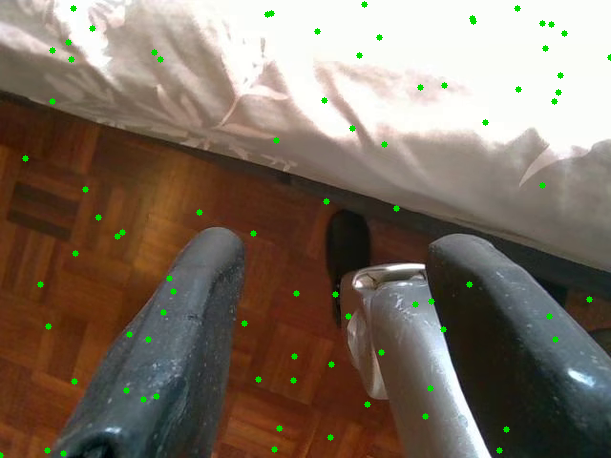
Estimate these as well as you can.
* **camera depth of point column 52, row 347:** 77 centimetres
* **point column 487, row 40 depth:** 21 centimetres
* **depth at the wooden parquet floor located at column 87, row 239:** 75 centimetres
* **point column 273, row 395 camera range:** 74 centimetres
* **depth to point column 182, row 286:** 7 centimetres
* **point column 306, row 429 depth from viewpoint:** 74 centimetres
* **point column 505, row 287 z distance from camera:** 7 centimetres
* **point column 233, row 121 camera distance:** 26 centimetres
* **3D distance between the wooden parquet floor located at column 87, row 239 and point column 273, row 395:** 47 centimetres
